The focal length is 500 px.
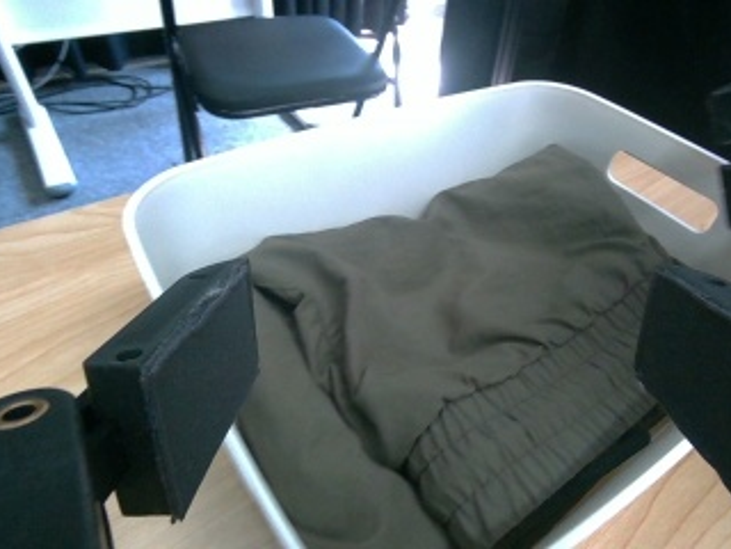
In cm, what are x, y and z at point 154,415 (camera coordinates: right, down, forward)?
(-2.7, 1.8, 6.6)

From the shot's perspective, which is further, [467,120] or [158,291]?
[467,120]

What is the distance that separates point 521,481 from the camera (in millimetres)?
174

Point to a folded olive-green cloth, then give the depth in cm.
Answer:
(455, 309), 26.1 cm

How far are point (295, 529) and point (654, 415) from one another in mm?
167

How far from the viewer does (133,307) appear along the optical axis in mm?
288

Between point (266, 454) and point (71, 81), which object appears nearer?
point (266, 454)

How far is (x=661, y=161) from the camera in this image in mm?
271

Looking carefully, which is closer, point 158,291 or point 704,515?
point 158,291

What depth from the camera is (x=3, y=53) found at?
139.9 centimetres

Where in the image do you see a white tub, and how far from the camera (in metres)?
[375, 156], 0.275 metres

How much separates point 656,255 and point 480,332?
0.116 meters

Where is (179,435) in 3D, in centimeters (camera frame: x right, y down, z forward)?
(-2.6, 2.3, 7.2)

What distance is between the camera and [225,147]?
5.157ft

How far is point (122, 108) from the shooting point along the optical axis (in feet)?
5.635

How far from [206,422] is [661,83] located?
1.357m

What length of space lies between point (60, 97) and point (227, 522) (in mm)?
1953

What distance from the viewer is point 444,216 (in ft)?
1.006

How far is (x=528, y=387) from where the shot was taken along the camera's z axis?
8.27 inches
